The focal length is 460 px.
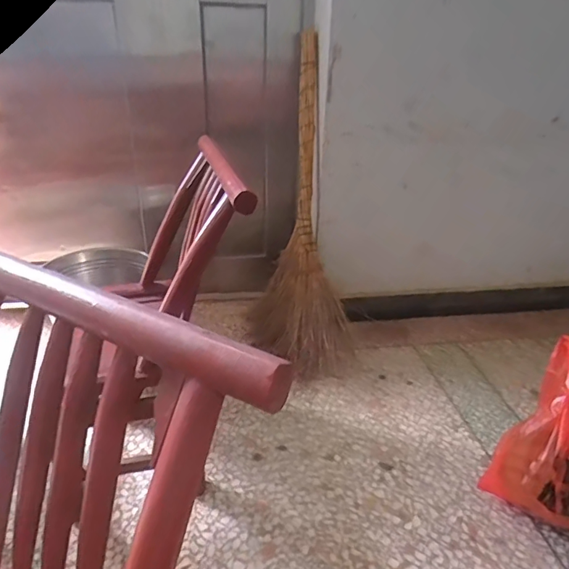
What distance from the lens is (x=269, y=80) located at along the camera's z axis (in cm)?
133.6

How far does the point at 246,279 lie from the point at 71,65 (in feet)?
2.86

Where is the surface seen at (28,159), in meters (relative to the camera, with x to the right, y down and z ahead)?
(-0.819, -0.399, 1.482)

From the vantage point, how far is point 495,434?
3.657 ft

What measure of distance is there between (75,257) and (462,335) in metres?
1.15

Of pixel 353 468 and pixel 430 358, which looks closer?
pixel 353 468

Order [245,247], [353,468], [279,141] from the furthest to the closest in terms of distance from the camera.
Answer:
[245,247], [279,141], [353,468]

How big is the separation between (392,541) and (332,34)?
1124mm

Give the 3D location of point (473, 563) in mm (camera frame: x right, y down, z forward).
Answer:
(346, 512, 850)

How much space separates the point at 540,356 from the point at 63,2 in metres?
1.70

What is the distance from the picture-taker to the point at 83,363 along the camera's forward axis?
15.97 inches

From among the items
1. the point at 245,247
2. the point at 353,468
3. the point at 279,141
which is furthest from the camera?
the point at 245,247

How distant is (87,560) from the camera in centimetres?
41.4

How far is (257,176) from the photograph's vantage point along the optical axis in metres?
1.52

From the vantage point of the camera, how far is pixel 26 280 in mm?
430

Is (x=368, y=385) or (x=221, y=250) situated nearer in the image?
(x=368, y=385)

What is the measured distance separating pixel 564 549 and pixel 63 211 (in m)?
1.65

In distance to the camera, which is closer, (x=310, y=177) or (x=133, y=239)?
(x=310, y=177)

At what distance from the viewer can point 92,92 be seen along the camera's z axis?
4.689 feet

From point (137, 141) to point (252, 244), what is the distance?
509 mm

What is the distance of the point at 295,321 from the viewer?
126.7 cm

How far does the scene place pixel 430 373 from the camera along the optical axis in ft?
4.31

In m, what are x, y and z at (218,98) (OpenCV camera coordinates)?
(-0.200, -0.561, 1.398)
